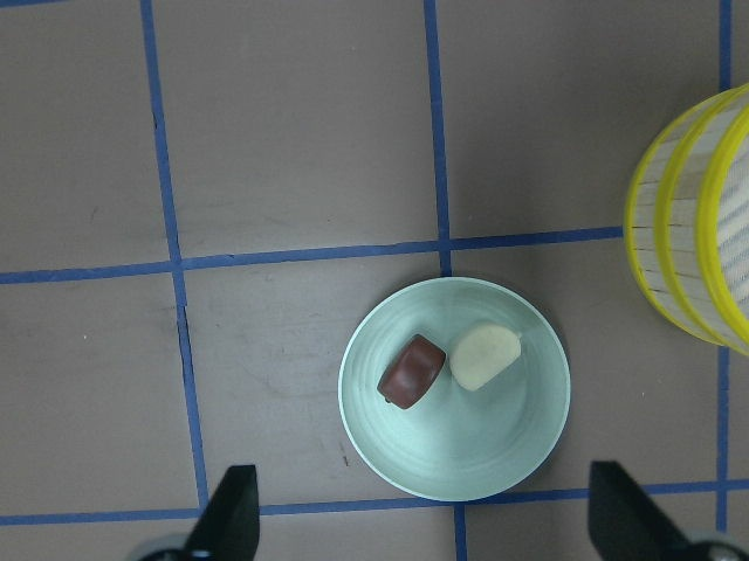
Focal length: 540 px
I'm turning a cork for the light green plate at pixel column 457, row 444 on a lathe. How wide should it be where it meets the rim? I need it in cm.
18.8
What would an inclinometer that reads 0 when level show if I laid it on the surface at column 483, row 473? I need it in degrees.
41
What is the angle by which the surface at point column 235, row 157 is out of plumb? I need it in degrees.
90
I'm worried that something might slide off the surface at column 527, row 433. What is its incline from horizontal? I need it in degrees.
37
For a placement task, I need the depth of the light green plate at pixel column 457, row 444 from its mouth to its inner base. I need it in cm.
2.4
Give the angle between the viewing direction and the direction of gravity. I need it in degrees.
8
